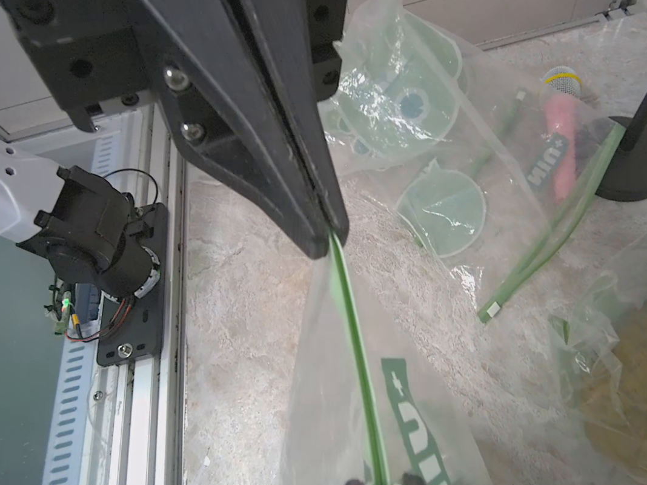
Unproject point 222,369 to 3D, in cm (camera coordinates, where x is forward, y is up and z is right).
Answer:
(46.5, -13.2, -10.8)

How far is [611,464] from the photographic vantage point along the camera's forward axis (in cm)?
32.4

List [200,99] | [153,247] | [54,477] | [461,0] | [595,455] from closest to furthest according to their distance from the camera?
1. [200,99]
2. [595,455]
3. [54,477]
4. [153,247]
5. [461,0]

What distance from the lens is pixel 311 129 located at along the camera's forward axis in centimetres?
12.1

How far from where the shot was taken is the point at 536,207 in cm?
46.0

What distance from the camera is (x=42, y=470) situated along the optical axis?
0.459 m

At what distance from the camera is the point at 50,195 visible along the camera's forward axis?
40.2 cm

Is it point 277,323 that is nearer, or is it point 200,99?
point 200,99

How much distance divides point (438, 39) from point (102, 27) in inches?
17.40

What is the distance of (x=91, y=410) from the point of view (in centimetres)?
47.6

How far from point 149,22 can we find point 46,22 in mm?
27

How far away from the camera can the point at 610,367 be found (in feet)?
0.903

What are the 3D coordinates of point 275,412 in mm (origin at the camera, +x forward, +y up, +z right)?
(426, -165, -46)

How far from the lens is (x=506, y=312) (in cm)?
41.6

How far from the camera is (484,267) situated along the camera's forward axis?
445mm

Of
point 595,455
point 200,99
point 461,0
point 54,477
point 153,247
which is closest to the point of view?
point 200,99

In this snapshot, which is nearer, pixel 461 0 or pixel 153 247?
pixel 153 247

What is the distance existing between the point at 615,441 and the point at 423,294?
22.5cm

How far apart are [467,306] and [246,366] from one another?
0.250 m

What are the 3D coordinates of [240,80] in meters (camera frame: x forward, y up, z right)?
(0.119, 0.041, -0.022)

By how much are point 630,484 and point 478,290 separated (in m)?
0.213

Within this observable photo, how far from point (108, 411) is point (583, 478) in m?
0.482

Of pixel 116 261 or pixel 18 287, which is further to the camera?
pixel 18 287
